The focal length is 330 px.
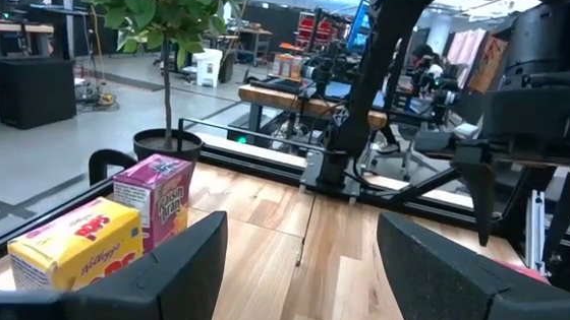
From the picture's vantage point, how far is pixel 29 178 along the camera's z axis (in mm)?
2180

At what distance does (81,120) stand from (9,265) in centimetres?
350.6

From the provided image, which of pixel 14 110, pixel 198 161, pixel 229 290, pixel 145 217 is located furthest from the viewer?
pixel 14 110

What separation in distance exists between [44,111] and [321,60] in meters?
2.737

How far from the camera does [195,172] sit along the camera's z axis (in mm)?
715

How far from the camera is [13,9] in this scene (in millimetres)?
3160

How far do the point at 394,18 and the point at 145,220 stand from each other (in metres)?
0.469

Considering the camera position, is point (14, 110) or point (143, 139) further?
point (14, 110)

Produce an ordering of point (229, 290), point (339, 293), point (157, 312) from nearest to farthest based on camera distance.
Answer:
point (157, 312) → point (229, 290) → point (339, 293)

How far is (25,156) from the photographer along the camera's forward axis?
2.446 metres

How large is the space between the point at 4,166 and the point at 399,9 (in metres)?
2.800

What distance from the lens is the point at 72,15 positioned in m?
3.566

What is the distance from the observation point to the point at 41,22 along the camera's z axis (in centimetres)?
339.4

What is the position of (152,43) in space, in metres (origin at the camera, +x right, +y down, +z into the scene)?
(-0.188, -0.165, 0.466)

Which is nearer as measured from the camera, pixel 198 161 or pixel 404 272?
pixel 404 272

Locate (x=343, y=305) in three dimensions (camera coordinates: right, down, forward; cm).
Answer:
(7.5, 18.7, 41.9)

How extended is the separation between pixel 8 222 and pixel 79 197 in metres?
1.715

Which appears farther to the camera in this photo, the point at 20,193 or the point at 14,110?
the point at 14,110

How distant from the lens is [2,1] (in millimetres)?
3015

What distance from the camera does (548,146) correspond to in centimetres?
26.1

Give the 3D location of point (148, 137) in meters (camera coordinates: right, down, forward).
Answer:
(-0.253, -0.041, 0.603)

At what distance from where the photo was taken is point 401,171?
3.220 metres

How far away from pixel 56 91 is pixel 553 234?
3.805 m
